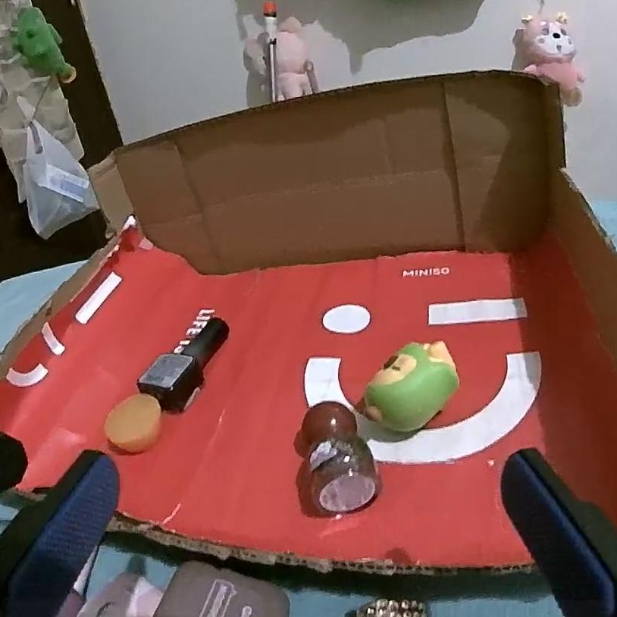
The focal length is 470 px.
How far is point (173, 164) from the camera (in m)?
0.361
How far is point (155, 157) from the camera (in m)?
0.361
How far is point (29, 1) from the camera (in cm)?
96.2
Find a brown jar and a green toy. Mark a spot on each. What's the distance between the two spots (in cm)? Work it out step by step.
Brown jar: pixel (335, 461), depth ≈ 18.7 cm
Green toy: pixel (412, 386), depth ≈ 20.5 cm
Difference across the image ≈ 4.6 cm
Depth difference = 20.5 − 18.7 = 1.8 cm
Total distance = √(difference across the image² + depth difference²) = √(4.6² + 1.8²) = 4.9 cm
